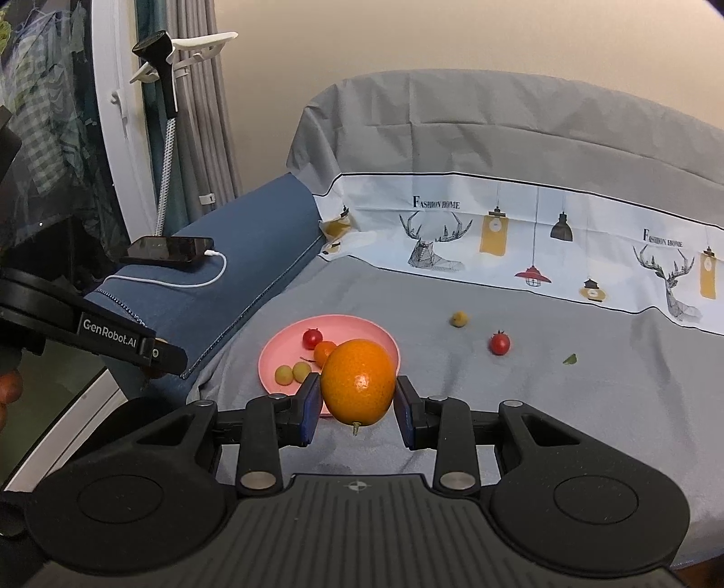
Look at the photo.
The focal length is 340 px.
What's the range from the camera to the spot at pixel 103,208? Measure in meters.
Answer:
1.548 m
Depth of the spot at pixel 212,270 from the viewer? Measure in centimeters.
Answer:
47.9 cm
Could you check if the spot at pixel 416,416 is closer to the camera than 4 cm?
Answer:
no
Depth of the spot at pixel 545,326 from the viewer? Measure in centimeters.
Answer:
53.0 cm
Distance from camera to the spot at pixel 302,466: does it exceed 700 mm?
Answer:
no
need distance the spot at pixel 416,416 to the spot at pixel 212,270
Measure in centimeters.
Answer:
45.6 cm
